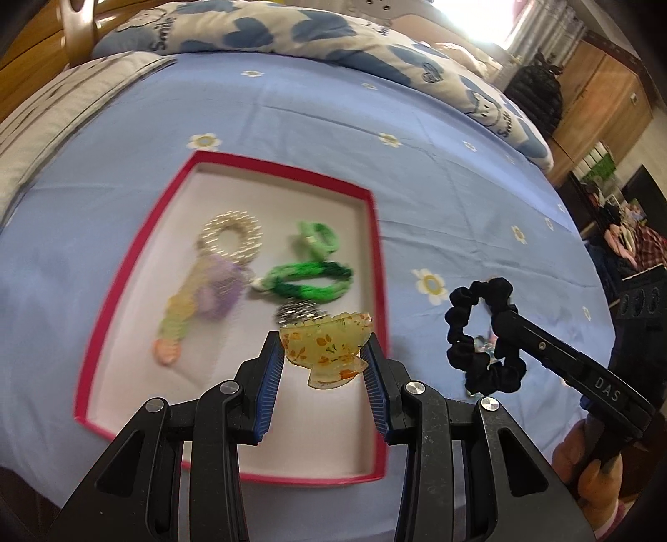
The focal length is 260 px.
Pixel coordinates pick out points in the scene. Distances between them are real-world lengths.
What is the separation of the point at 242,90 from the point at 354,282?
0.430m

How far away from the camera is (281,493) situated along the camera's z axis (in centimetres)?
12.9

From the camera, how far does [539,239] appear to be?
1.496 ft

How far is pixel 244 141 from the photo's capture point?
0.308 m

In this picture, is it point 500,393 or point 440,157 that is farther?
point 440,157

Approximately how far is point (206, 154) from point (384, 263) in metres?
0.235

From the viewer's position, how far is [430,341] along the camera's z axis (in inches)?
9.12

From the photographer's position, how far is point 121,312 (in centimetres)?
15.6

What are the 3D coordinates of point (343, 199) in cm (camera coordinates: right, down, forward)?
(2.5, -8.8, 29.5)

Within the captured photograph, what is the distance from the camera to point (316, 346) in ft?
0.351

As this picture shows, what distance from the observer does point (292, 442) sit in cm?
15.3

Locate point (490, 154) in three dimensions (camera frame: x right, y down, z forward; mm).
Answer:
(524, -374, 613)

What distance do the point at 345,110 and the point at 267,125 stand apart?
0.188 meters

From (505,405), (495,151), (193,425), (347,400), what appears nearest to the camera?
(193,425)

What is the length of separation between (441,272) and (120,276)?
12.79 inches

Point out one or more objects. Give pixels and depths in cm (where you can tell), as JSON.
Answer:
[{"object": "silver clip", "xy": [298, 313], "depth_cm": 20.3}, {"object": "red-rimmed tray", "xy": [377, 258], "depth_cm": 23.6}, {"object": "pearl ring", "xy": [234, 236]}, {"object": "patterned quilt", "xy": [291, 28]}, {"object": "black scrunchie", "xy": [458, 328], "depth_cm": 16.6}]

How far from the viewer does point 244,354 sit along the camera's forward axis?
178mm

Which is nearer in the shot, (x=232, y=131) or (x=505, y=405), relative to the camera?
(x=505, y=405)
